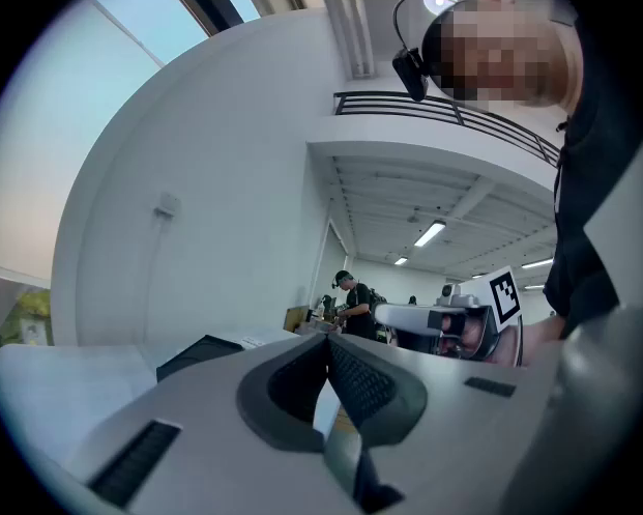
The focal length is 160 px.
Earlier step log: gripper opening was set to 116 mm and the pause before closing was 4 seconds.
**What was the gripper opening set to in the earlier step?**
116 mm

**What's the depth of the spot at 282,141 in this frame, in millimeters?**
approx. 1042 mm

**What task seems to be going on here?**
Someone seems to be operating a hand-held gripper in a workspace, though the exact task isn't clear.

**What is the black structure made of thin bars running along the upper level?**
A balcony railing

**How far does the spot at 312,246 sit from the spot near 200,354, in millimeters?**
approx. 1821 mm

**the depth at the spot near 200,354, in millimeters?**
approx. 331 mm

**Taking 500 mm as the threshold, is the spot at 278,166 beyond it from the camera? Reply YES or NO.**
YES

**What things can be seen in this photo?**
Dark gripper fingers, a person in dark clothes close by, another person in a cap, white walls, a balcony railing, ceiling lights and a black-and-white square marker.

